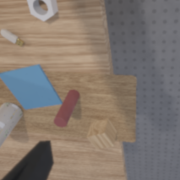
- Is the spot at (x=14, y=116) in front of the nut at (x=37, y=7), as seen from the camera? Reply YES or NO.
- NO
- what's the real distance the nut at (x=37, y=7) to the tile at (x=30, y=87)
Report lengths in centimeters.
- The distance is about 18 cm.
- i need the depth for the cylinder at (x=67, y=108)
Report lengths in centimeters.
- Depth: 42 cm.
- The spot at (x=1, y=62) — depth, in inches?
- 19 in.
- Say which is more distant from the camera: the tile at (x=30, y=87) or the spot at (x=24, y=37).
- It would be the tile at (x=30, y=87).
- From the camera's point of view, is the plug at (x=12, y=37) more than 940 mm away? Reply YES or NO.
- NO
